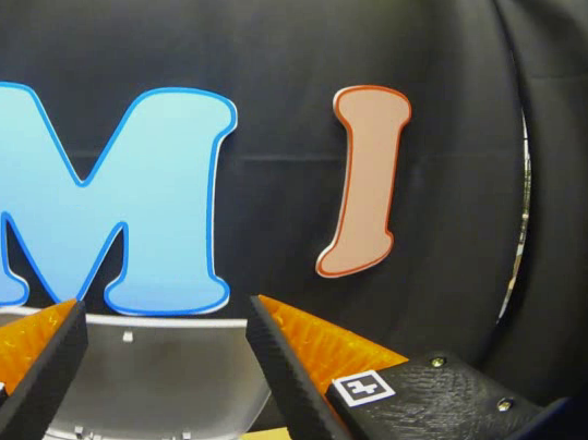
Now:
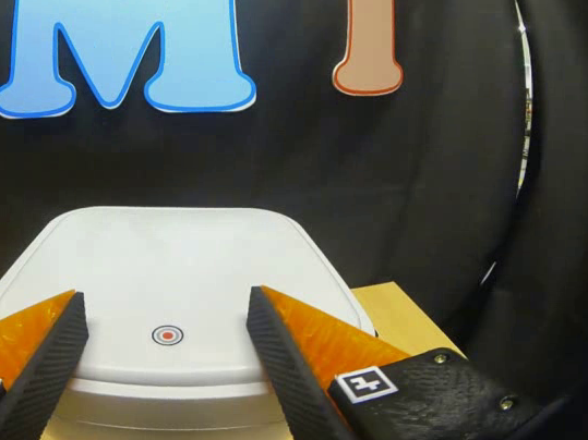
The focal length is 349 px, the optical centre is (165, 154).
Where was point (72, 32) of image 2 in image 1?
[22, 224]
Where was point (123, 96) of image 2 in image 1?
[83, 293]
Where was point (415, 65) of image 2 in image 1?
[407, 226]
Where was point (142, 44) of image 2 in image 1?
[102, 246]
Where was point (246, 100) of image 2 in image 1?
[217, 303]
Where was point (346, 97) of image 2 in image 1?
[328, 279]
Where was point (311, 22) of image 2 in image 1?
[300, 206]
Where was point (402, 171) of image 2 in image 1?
[377, 334]
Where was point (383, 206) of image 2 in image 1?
hidden
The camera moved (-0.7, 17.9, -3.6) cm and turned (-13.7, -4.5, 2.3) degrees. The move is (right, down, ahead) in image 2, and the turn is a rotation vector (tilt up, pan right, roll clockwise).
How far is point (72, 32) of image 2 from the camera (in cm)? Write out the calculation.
Same point in image 1: (22, 224)
Lens distortion: too large to triangulate
Depth ≈ 40.5 cm
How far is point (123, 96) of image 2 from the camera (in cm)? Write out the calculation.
Same point in image 1: (83, 293)
Lens distortion: too large to triangulate
Depth ≈ 42.6 cm
